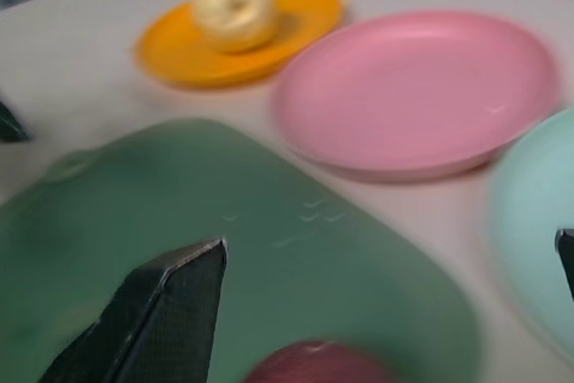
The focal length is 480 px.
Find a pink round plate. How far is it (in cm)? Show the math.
Position in the image: (409, 94)
Edge pixels: (274, 102), (560, 86)
Apparent span = √((560 − 274)² + (102 − 86)²) = 286 px
Actual span ≈ 19.0 cm
Depth = focal length × actual span / apparent span = 480 × 19.0 / 286 = 31.9 cm
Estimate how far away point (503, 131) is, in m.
0.278
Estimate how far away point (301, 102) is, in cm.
35.1
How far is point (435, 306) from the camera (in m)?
0.216
